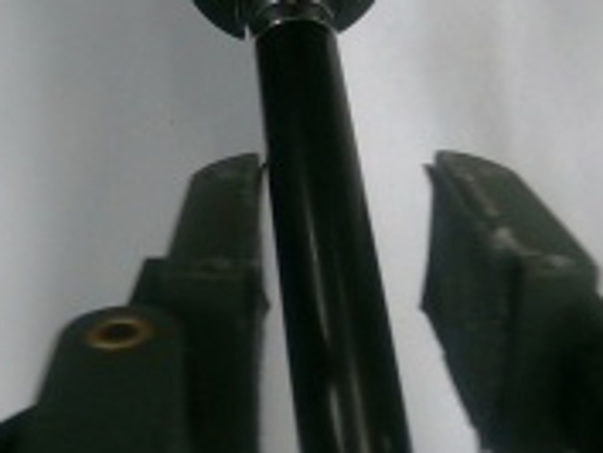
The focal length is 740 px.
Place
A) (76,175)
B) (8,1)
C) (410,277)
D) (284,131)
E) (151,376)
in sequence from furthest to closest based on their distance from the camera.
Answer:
(8,1) > (76,175) > (410,277) > (284,131) > (151,376)

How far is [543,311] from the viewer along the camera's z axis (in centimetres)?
7.4

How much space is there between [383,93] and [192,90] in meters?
0.049

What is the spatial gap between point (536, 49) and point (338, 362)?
139 millimetres

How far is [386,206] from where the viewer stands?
175 millimetres

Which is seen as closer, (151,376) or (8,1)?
(151,376)

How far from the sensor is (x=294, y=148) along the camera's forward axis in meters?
0.089

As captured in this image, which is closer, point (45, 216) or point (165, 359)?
point (165, 359)

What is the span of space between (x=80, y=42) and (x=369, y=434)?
0.543 ft

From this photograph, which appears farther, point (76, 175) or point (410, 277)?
point (76, 175)

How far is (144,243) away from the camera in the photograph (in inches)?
7.04

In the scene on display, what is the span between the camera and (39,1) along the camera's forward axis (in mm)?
211

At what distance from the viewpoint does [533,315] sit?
0.075 meters

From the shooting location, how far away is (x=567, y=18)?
0.621 feet

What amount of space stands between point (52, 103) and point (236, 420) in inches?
5.72

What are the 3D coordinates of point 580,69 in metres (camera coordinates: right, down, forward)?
(0.069, -0.039, 0.184)

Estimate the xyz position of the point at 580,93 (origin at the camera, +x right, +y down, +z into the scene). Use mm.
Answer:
(68, -32, 181)

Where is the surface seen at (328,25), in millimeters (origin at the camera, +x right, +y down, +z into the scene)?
(4, -28, 102)

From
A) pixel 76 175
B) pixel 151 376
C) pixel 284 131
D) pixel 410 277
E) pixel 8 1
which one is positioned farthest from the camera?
pixel 8 1

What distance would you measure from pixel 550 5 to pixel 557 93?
2.7 centimetres

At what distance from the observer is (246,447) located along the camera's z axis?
0.250ft

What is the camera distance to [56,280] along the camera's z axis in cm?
17.8

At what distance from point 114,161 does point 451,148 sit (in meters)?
0.084
